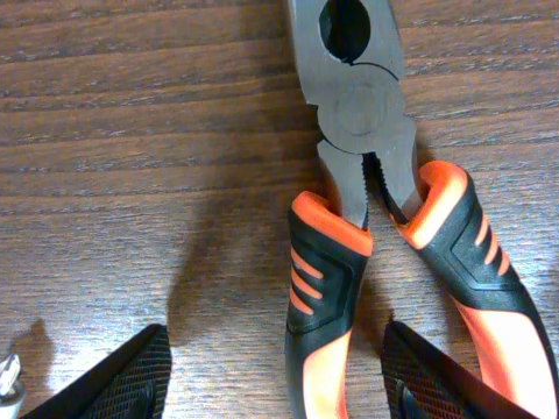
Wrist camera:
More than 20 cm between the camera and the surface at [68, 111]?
No.

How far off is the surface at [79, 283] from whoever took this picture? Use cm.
9.9 cm.

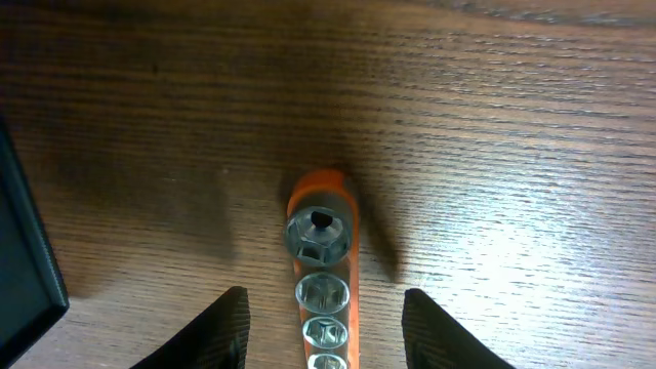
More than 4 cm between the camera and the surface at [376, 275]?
Yes.

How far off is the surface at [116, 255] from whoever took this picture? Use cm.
11.1 cm.

